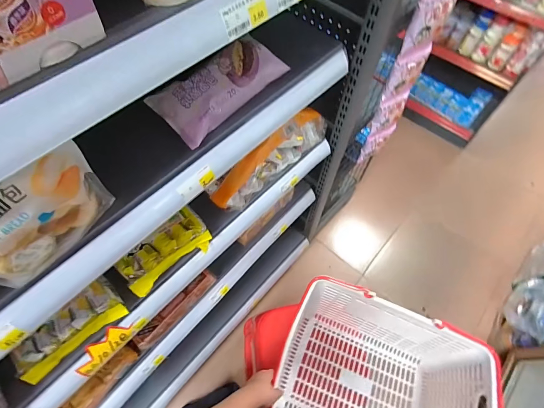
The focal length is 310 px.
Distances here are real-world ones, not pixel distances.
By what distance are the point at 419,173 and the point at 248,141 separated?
5.762ft

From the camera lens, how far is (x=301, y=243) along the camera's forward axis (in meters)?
1.382

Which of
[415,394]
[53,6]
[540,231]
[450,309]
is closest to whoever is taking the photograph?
[53,6]

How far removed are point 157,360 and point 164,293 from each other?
1.030 feet

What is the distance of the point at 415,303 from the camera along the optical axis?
1434mm

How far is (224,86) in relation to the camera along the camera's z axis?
0.460m

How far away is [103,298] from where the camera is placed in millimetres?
555

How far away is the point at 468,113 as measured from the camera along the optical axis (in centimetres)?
170.7

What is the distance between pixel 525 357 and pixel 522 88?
77.53 inches

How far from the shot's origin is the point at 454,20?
4.878 ft

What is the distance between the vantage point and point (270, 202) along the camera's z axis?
755mm

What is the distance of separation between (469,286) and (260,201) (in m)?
1.284

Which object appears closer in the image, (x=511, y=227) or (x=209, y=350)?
(x=209, y=350)

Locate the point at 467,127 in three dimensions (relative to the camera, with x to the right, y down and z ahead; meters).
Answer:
(1.082, -0.422, 1.720)

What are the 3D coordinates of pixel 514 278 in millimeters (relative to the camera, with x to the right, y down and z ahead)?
(1145, 351, 1469)

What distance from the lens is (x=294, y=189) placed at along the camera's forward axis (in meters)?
0.996

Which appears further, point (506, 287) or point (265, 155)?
point (506, 287)

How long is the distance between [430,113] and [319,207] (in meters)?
1.148

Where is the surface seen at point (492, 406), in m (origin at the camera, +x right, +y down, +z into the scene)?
(0.445, 0.409, 0.630)

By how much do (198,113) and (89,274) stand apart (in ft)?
0.841

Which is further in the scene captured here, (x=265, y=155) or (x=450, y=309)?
(x=450, y=309)

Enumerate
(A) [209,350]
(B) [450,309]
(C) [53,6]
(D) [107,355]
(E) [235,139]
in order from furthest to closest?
(B) [450,309] → (A) [209,350] → (D) [107,355] → (E) [235,139] → (C) [53,6]

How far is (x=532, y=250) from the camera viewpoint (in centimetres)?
150.8
